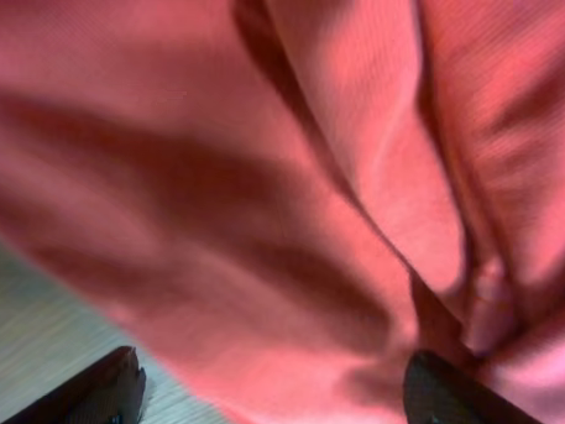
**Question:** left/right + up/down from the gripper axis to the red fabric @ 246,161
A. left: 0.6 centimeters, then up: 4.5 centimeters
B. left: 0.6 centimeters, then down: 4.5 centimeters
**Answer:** A

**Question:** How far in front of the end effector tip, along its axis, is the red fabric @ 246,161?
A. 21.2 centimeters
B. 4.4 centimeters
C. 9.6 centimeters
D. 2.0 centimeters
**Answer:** D

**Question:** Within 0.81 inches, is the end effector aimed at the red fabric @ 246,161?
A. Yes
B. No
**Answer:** B

